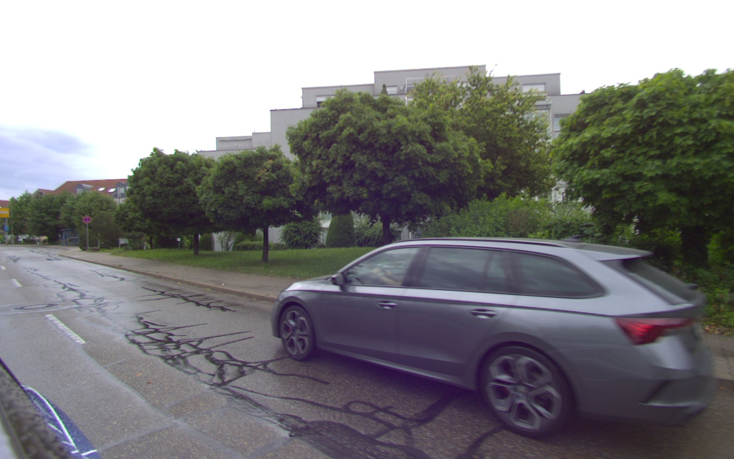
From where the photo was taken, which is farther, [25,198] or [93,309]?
[25,198]

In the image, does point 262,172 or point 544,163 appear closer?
point 544,163

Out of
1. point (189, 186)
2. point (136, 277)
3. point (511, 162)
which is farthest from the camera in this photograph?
point (189, 186)

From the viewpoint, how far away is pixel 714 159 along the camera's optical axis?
17.4ft

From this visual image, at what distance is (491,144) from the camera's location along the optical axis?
478 inches

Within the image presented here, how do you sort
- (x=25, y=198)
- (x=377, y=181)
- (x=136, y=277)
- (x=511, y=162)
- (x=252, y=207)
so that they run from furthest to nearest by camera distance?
(x=25, y=198) → (x=136, y=277) → (x=252, y=207) → (x=511, y=162) → (x=377, y=181)

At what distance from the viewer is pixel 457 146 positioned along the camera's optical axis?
9.63 meters

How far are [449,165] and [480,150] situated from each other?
1565 millimetres

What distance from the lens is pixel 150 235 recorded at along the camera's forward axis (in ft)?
114

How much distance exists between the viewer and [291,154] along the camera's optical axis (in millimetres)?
10962

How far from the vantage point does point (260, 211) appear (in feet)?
46.4

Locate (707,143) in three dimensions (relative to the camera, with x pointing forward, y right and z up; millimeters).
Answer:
(5411, 4755, 1165)

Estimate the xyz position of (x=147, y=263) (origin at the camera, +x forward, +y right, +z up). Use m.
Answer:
(20.92, -12.04, -1.79)

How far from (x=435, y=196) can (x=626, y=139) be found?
513cm

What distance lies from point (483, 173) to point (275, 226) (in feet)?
30.0

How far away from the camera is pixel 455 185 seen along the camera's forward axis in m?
10.2

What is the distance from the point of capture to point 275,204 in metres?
14.0

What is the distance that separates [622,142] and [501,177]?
5579 mm

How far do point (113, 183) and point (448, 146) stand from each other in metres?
87.2

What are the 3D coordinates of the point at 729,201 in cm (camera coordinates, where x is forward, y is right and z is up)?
(554, 518, 39)

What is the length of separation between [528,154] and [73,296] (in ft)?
44.5

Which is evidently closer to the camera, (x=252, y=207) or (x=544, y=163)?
(x=544, y=163)

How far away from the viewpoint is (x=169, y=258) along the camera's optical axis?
872 inches
